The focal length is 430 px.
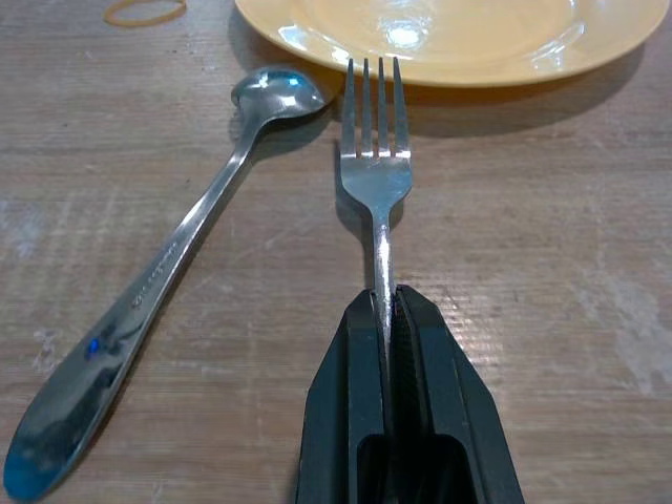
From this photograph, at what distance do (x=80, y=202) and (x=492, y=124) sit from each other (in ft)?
0.49

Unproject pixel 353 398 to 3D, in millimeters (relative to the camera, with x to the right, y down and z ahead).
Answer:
(3, 24, 69)

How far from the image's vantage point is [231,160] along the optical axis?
14.5cm

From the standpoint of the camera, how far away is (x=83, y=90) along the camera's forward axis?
0.18 meters

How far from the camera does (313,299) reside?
120 millimetres

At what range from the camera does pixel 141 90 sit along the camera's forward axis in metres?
0.18

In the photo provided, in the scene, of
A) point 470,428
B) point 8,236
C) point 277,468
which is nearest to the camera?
point 470,428

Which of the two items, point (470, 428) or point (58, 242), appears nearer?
point (470, 428)

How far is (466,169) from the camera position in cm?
14.4

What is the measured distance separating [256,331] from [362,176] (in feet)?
0.18

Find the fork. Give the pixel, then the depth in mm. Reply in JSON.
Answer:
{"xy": [376, 183], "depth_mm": 127}

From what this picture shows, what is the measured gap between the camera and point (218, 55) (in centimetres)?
19.5

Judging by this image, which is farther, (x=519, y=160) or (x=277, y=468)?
(x=519, y=160)

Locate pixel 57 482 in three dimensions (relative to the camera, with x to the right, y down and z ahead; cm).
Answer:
(-6.3, 5.3, 9.6)

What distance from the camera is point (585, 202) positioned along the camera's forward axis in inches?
5.36

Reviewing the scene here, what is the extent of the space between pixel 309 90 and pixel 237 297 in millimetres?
73

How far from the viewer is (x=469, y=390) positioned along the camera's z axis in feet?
0.24

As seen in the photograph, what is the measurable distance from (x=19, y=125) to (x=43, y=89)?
24mm
